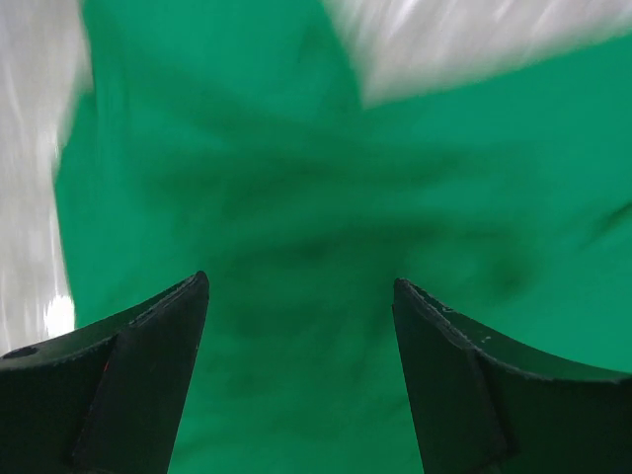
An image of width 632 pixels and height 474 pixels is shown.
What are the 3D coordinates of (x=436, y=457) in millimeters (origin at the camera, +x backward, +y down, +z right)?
(-96, 55, 31)

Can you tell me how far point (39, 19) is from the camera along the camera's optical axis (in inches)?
7.06

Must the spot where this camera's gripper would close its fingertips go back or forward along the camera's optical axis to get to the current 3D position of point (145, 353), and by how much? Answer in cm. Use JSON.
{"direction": "back", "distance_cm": 5.3}

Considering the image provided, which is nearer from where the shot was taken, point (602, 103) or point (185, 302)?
point (185, 302)

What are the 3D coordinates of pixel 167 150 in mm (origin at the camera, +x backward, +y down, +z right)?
(-193, -45, -74)

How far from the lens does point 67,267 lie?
187mm

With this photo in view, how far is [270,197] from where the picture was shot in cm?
20.5

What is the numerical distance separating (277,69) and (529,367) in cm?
18.2

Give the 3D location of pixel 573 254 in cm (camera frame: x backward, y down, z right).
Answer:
(-24.3, 0.9, 16.4)

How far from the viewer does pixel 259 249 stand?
0.205 meters

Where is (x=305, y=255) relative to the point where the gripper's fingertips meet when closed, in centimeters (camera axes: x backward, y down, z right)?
(-6.1, -0.9, 0.1)

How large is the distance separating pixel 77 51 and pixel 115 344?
0.545 feet

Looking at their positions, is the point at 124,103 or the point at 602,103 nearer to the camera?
the point at 124,103

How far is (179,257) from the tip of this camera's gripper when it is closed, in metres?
0.080

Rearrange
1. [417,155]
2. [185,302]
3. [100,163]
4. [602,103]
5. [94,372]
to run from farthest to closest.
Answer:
[602,103] > [417,155] > [100,163] > [185,302] > [94,372]

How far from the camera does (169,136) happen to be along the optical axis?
0.193 meters

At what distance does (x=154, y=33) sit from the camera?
0.614ft

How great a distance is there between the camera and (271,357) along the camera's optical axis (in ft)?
0.685

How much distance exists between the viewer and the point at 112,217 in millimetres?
189

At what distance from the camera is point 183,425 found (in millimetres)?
201

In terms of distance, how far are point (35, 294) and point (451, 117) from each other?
0.238 meters

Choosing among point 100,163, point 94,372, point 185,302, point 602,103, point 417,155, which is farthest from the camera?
point 602,103

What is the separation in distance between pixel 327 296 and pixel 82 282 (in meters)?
0.124

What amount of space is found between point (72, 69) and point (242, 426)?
20.0 cm

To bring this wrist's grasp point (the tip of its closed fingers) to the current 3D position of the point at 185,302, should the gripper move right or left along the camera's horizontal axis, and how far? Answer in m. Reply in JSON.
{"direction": "left", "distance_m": 0.036}

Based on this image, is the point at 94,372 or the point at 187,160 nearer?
the point at 94,372

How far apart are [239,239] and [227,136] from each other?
5.3 centimetres
